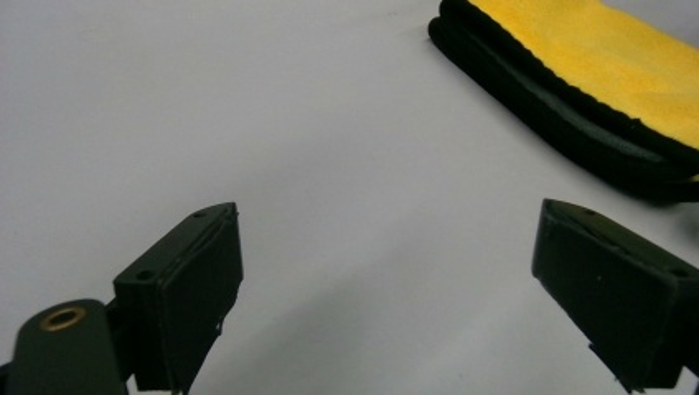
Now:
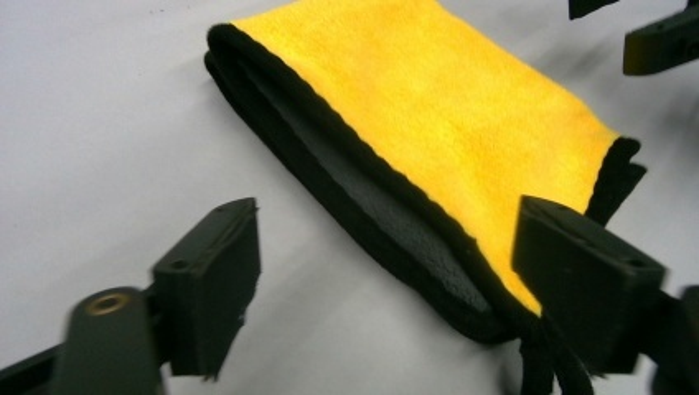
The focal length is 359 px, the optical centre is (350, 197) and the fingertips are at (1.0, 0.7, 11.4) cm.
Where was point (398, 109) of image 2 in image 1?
[570, 55]
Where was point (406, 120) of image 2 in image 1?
[577, 61]
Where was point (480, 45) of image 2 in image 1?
[636, 27]
